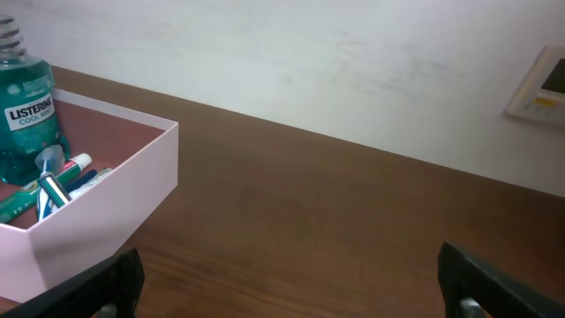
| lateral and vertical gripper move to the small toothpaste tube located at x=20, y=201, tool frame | Left 26.7 cm, down 9.0 cm |
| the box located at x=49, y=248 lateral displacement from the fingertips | Left 16.1 cm |
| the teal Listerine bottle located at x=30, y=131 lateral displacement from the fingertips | Left 27.3 cm |
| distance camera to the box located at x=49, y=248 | 19.7 cm |
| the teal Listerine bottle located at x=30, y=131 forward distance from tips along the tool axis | 21.9 cm |
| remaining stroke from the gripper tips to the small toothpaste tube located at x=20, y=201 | 17.2 cm |
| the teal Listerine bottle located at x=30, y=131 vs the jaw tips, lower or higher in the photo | Higher |
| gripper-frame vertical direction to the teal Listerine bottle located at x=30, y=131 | Down |
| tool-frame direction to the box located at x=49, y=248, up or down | Down |
